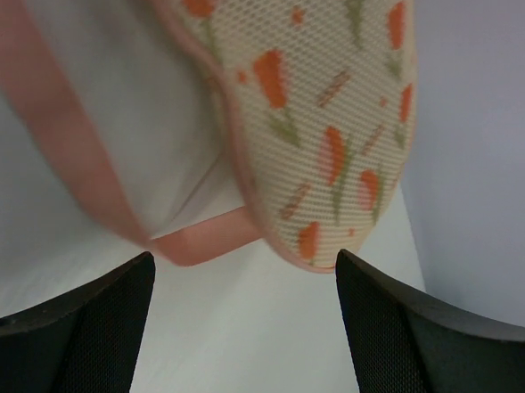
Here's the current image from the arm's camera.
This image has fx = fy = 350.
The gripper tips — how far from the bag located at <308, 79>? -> ~0.083 m
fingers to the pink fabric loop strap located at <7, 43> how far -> ~0.112 m
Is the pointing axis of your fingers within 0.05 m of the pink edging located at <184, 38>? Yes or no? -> No
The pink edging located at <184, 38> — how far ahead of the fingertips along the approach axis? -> ~0.049 m
